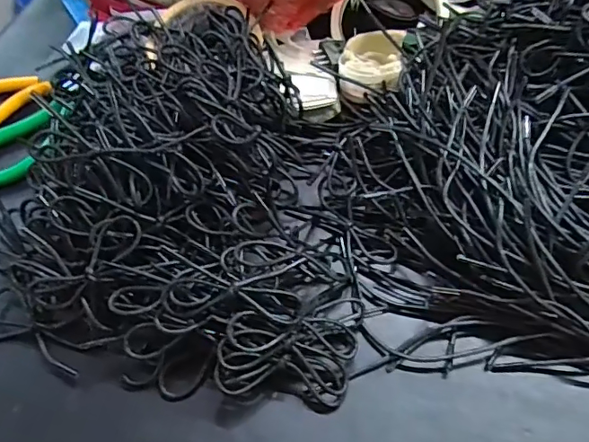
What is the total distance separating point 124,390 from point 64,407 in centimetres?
3.2

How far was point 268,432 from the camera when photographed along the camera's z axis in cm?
26.1

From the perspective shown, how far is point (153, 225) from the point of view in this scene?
289 millimetres

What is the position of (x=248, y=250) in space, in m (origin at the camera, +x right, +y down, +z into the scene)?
(-0.026, 0.016, 0.283)

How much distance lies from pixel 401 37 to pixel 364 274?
17.9 centimetres

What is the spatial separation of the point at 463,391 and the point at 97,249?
212 mm

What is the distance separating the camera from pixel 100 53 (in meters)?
0.385

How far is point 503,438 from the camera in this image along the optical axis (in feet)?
0.842

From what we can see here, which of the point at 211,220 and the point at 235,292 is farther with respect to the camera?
the point at 211,220

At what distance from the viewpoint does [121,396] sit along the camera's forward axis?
275mm

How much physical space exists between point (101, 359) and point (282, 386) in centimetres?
10.2

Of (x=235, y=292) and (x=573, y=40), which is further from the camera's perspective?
(x=573, y=40)

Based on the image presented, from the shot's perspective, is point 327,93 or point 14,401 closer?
point 14,401

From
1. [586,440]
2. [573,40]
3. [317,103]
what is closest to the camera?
[586,440]

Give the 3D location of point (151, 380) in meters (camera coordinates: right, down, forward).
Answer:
(-0.078, 0.086, 0.276)

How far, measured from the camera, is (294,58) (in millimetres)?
405

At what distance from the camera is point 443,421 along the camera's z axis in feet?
0.859

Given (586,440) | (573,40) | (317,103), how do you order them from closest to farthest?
(586,440) < (573,40) < (317,103)

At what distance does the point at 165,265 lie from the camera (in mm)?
293

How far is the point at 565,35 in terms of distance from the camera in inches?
12.56

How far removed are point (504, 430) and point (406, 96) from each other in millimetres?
221

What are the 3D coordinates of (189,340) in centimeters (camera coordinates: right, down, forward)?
(-5.8, 6.7, 28.3)

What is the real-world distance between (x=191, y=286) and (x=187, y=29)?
0.242 metres
